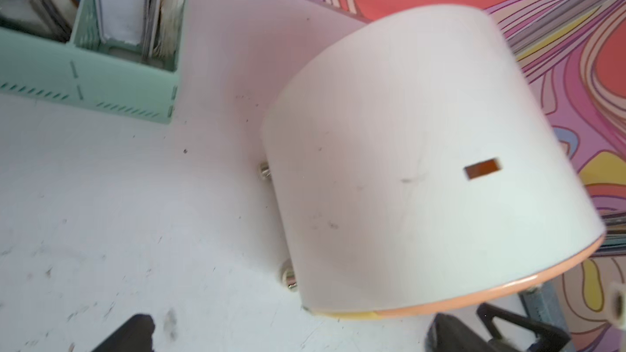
depth reading for the mint-green file holder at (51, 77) - 10.1 inches.
the mint-green file holder left or right of hand - Left.
